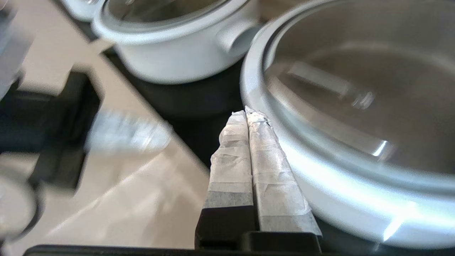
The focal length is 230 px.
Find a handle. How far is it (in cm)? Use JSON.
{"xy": [236, 35], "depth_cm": 36.5}
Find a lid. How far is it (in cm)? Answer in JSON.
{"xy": [359, 77], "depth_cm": 35.3}
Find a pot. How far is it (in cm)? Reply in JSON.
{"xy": [182, 38], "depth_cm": 37.2}
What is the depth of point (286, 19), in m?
0.32
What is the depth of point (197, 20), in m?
0.36
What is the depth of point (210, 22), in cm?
36.1
